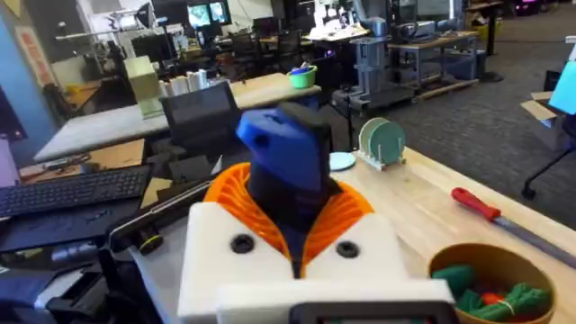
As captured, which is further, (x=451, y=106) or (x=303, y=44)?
(x=303, y=44)

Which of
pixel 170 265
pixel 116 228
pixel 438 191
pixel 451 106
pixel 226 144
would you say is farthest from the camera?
pixel 451 106

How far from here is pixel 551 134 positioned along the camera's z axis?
8.738ft

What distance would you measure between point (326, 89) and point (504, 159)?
2.498m

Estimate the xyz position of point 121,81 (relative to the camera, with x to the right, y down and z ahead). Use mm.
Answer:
(-2292, -1018, 4439)

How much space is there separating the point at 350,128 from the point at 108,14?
362.8 centimetres

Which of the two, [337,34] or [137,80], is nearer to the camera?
[137,80]

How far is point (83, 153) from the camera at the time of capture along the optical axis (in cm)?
197.9

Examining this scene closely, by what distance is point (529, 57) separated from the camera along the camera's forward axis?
17.902 ft

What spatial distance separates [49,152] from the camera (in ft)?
6.419

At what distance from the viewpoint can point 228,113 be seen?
7.020ft

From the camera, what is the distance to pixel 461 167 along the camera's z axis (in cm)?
263.7

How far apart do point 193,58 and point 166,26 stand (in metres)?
0.586

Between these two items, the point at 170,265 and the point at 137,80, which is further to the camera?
the point at 137,80

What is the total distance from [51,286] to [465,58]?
518.5 cm

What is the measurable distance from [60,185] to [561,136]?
3.211 meters

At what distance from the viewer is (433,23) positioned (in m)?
4.390

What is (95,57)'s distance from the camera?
444.4 centimetres

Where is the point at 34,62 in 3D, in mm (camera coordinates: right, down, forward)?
(-2497, -916, 3191)

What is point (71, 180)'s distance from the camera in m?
1.031

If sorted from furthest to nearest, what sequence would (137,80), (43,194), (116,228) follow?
(137,80)
(43,194)
(116,228)

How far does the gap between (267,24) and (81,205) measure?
501.1 cm

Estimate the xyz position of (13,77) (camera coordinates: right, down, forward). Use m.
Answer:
(-2.352, -0.667, 2.774)
